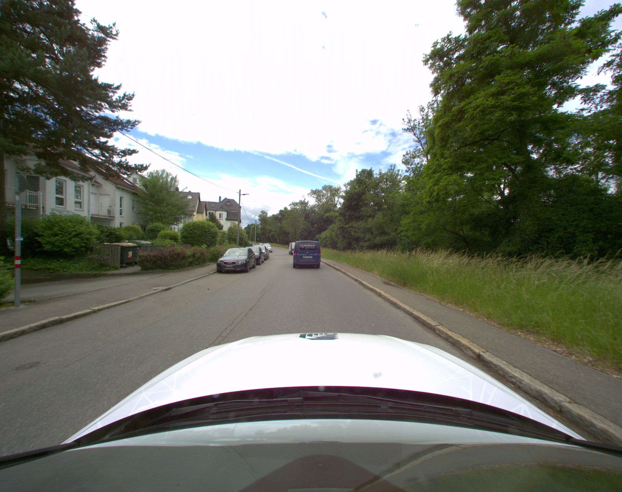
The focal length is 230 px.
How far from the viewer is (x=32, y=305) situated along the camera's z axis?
5.44m

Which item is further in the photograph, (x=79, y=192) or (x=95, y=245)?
(x=79, y=192)

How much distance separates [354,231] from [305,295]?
19.2 m

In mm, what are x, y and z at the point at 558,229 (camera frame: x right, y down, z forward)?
(9101, -567, 8721)

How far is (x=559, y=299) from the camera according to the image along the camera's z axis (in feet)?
12.8

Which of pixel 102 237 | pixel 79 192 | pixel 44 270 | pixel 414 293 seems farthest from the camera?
pixel 79 192

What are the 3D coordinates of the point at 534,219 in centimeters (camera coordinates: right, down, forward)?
(857, -96, 910)

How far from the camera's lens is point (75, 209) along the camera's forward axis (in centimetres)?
1913

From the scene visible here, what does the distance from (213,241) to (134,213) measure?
15.6 m

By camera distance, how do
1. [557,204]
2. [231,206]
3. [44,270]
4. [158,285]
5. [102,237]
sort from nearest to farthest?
[158,285], [557,204], [44,270], [102,237], [231,206]

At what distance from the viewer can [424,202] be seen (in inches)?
476

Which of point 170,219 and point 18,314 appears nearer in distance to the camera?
point 18,314

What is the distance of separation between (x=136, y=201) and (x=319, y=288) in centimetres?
3028

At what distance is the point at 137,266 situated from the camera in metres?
13.7

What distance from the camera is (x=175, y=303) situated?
21.3 feet

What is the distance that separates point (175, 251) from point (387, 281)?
420 inches

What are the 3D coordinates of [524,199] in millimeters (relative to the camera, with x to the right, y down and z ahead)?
(8533, -1799, 9478)

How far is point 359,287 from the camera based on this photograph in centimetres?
854

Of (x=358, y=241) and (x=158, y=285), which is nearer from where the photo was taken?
(x=158, y=285)

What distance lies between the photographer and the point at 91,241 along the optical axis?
39.0 feet

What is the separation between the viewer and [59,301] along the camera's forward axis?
5.89 meters

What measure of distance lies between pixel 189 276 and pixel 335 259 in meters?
14.8

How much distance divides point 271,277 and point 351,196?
59.2 feet
